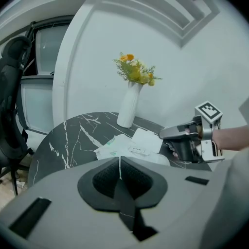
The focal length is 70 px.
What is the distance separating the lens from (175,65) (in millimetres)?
542

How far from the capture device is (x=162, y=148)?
1.037 ft

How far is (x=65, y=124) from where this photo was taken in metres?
0.264

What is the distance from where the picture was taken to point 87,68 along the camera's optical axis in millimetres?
425

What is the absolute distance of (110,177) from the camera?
7.6 cm

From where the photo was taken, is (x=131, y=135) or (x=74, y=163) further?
(x=131, y=135)

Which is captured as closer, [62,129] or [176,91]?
[62,129]

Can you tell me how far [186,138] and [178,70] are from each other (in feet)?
2.687

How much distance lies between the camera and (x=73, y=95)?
19.12 inches

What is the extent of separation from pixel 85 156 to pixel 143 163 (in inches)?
6.40

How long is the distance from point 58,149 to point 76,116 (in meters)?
0.248

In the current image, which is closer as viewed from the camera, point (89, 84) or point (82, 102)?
point (89, 84)

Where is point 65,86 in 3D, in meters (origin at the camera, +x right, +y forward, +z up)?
(-0.439, 0.419, 0.290)

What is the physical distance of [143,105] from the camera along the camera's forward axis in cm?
65.8

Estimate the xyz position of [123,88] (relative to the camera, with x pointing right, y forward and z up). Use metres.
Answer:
(-0.008, 0.559, 0.295)

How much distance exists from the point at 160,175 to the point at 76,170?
82 millimetres

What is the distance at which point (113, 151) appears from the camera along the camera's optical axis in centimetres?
16.6
